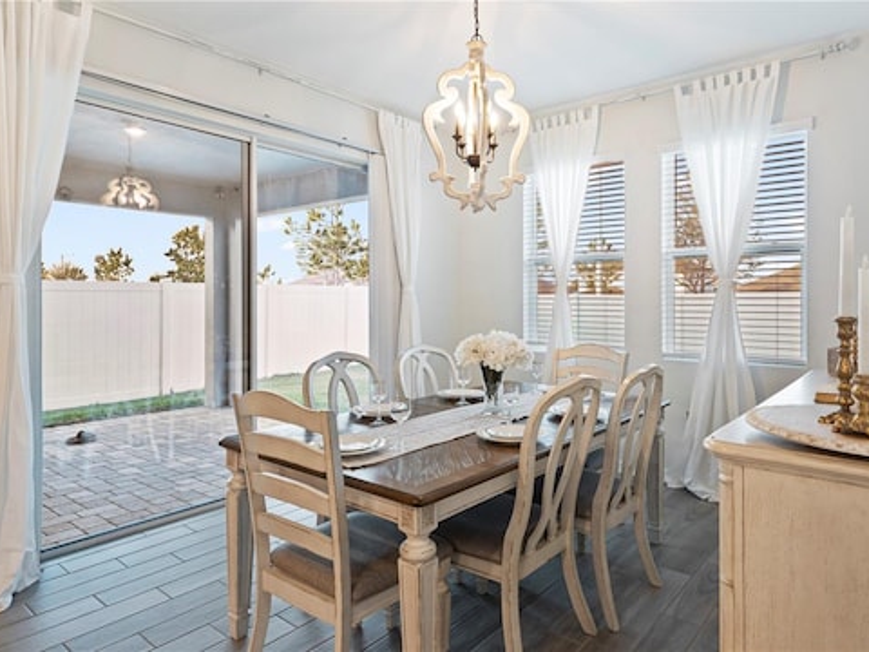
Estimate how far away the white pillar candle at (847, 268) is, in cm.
121.7
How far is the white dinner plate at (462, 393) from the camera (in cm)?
302.5
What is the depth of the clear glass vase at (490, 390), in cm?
258.8
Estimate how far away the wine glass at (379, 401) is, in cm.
269.3
